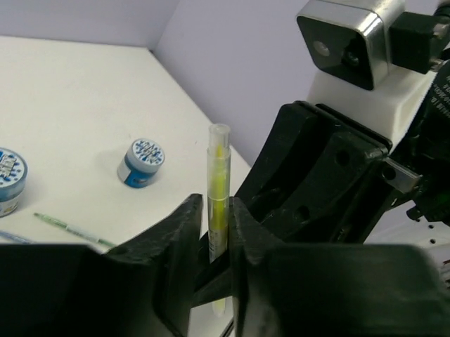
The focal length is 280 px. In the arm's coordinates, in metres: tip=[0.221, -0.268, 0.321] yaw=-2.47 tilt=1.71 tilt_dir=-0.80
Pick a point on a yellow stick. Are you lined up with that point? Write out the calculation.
Yellow stick: at (219, 189)
Going straight down, the gripper lands: below the image
Gap right in the image ≈ -0.013 m
Gap up in the image ≈ -0.018 m (as if seen from straight overhead; perspective puts the point's pixel above the landing spot)
Image right, in the arm's axes = (cos(yaw), sin(yaw)) = (cos(-2.47), sin(-2.47)) = (-0.783, -0.622)
Image up, in the arm's axes = (-sin(yaw), cos(yaw)) = (0.622, -0.783)
Move = gap right × image right + gap up × image up = -0.013 × (-0.783, -0.622) + (-0.018) × (0.622, -0.783) = (-0.001, 0.022) m
Target = tip + move = (0.221, -0.268) + (-0.001, 0.022) = (0.220, -0.246) m
Distance to move = √((-0.001)² + 0.022²) = 0.022 m
Lined up (within 0.02 m)? 0.022 ≥ 0.02, so no
